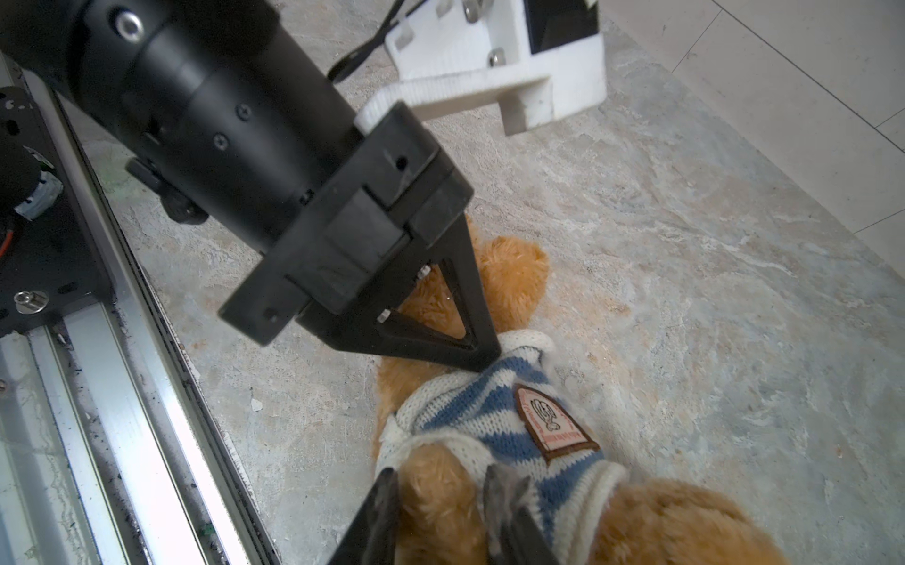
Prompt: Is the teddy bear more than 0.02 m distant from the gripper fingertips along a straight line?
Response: No.

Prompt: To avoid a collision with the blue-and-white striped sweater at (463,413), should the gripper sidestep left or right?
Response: Left.

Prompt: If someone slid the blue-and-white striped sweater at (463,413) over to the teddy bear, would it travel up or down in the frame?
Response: Down.

